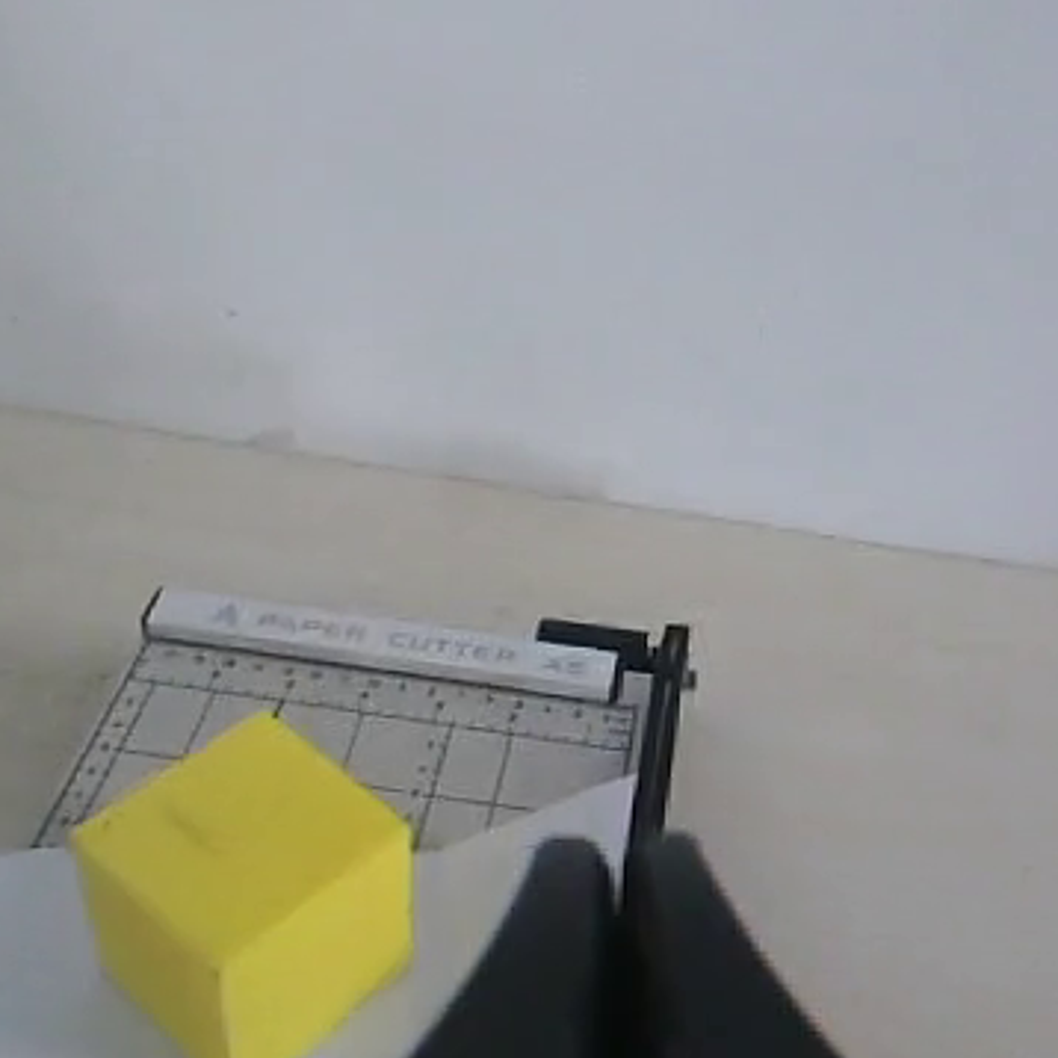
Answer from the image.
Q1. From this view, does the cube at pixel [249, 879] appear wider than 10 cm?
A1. Nope

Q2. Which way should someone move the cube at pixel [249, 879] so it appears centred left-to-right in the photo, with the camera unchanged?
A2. right

